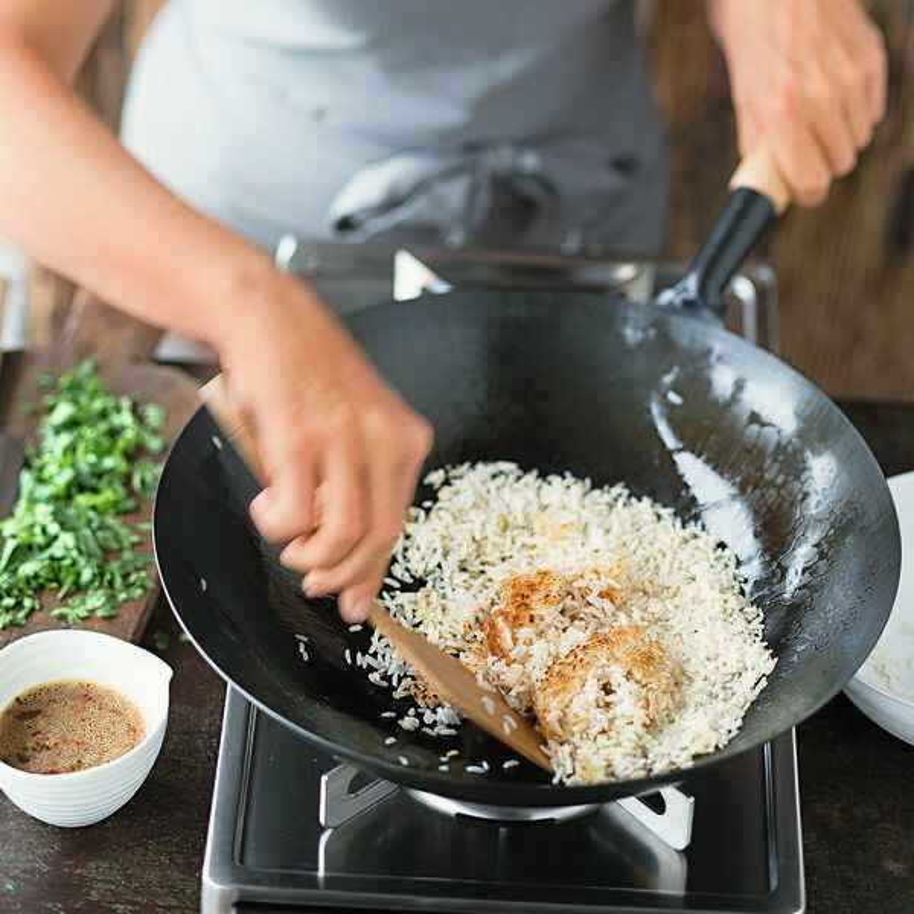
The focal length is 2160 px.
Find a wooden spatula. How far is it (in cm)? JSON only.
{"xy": [398, 634], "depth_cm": 96.2}
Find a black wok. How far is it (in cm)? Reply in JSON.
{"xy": [593, 428], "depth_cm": 114.8}
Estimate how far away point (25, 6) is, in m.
1.02
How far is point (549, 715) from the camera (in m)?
0.97
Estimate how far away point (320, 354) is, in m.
0.91
